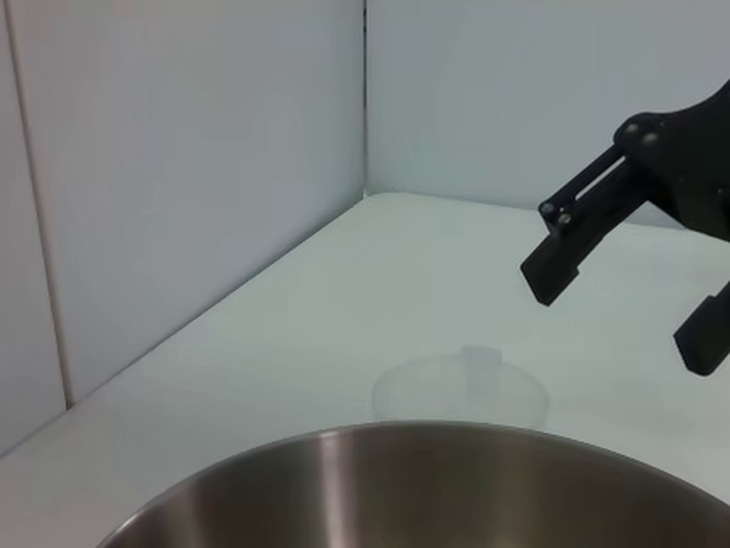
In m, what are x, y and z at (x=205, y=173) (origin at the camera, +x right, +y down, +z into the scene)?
(-0.100, -0.063, 0.644)

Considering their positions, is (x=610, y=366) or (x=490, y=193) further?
(x=490, y=193)

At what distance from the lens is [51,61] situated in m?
0.500

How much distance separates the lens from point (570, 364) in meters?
0.600

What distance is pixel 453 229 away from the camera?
801 mm

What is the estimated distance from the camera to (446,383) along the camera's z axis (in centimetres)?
57.4

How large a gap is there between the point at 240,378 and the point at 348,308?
110 mm

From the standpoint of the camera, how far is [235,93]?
661mm

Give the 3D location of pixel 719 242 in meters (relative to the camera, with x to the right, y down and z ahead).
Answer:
(0.254, -0.022, 0.762)

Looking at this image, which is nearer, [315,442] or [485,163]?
[315,442]

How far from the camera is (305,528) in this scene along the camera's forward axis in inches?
14.71

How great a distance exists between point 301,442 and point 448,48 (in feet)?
1.650

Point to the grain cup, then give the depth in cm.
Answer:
[460,393], 56.4 cm

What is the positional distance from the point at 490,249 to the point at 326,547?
16.35 inches

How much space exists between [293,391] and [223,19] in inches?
9.18

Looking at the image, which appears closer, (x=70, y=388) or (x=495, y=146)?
(x=70, y=388)

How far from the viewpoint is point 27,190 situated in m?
0.502

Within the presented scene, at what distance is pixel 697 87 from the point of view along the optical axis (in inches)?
29.49
